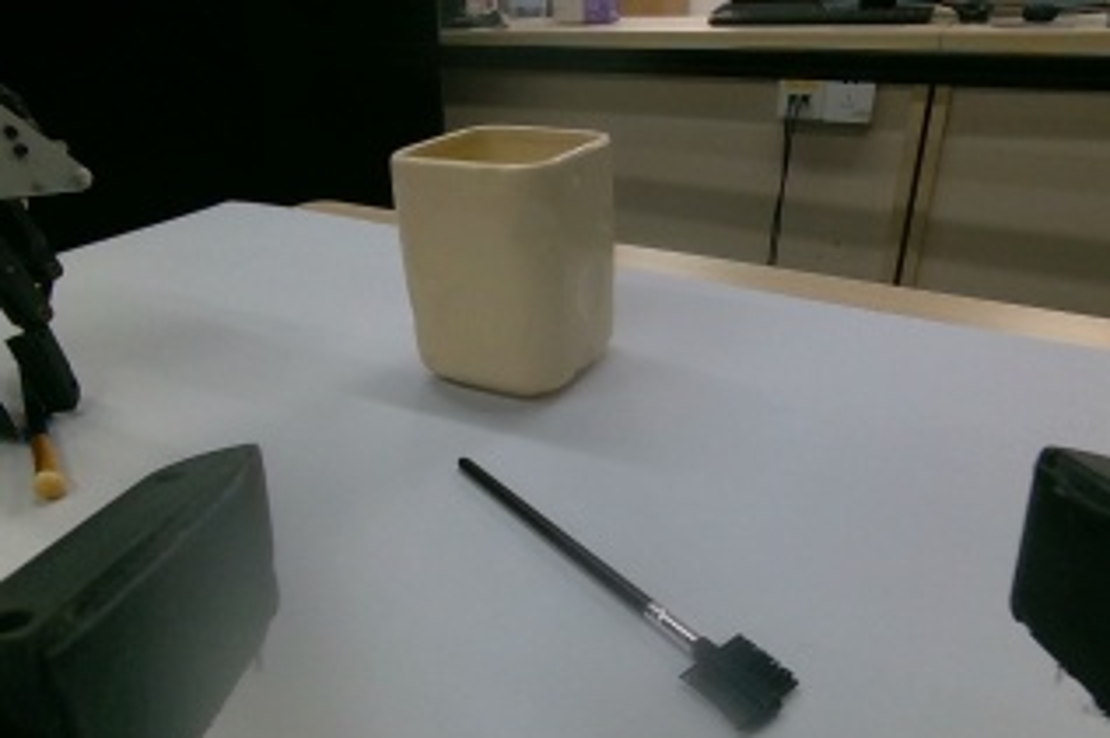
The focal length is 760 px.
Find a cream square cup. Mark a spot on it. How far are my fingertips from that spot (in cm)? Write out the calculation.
Where the fingertips would meet: at (632, 475), depth ≈ 11.2 cm
Cream square cup: at (505, 190), depth ≈ 30.6 cm
Forward = object depth − fingertip depth = 30.6 − 11.2 = 19.4 cm
Right of the fingertips ≈ -3.5 cm
Down from the fingertips ≈ -10.0 cm
Total distance = √(forward² + right² + down²) = √(19.4² + (-3.5)² + (-10.0)²) = 22.1 cm
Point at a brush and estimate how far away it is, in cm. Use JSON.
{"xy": [737, 673], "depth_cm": 21.4}
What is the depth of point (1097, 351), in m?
0.381
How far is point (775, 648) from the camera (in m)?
0.225
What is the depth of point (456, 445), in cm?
33.1
